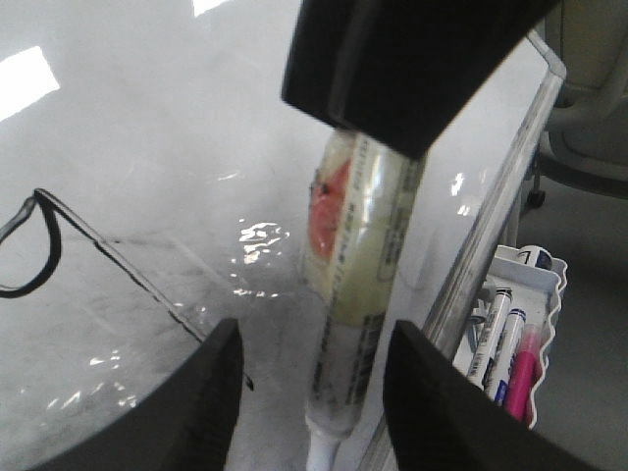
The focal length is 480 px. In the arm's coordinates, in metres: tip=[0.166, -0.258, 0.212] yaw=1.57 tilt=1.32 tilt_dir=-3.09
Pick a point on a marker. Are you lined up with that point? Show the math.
Marker: pixel (502, 375)
Going straight down, the gripper lands at: (312, 353)
Offset right in the picture ≈ 0.112 m
Offset up in the picture ≈ 0.177 m (measured in the arm's xy plane; from this camera angle, the point appears below the landing spot)
Picture right, in the arm's axes = (cos(yaw), sin(yaw)) = (cos(1.57), sin(1.57)) = (0.001, 1.000)
Picture up, in the arm's axes = (-sin(yaw), cos(yaw)) = (-1.000, 0.001)
Move = offset right · picture right + offset up · picture up = 0.112 · (0.001, 1.000) + 0.177 · (-1.000, 0.001) = (-0.177, 0.112) m
New position = tip + move = (0.166, -0.258) + (-0.177, 0.112) = (-0.011, -0.146) m
Distance to move = √((-0.177)² + 0.112²) = 0.209 m
Lined up (within 0.02 m)? 0.209 ≥ 0.02, so no
